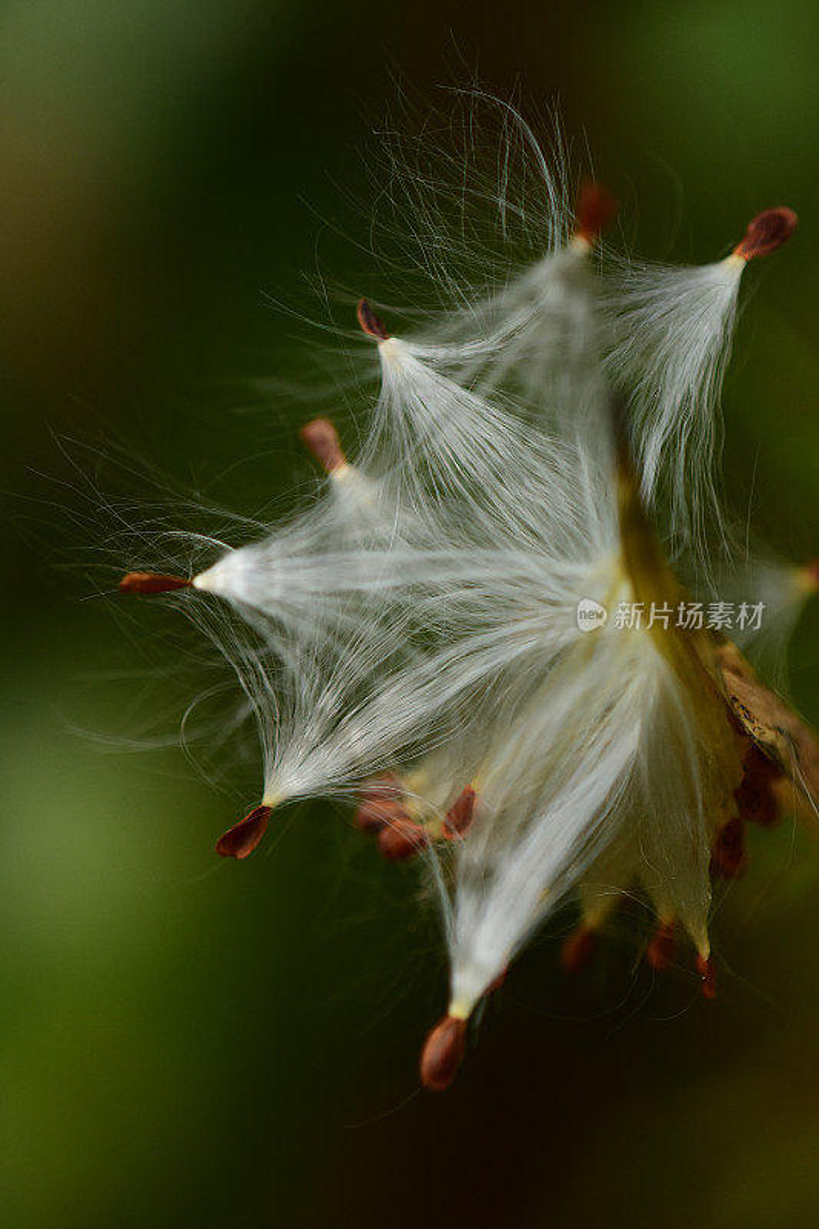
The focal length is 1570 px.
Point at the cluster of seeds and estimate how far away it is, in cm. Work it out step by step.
Pixel: (497, 595)
Opposite edges: (443, 1086), (543, 157)
Apparent span = √((543 - 443)² + (1086 - 157)²) = 934 px
Physical span ≈ 7.2 cm
Depth = focal length × physical span / apparent span = 1570 × 7.2 / 934 = 12.1 cm
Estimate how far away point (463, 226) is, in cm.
13.7
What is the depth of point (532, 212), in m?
0.131
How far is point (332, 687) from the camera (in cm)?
12.4
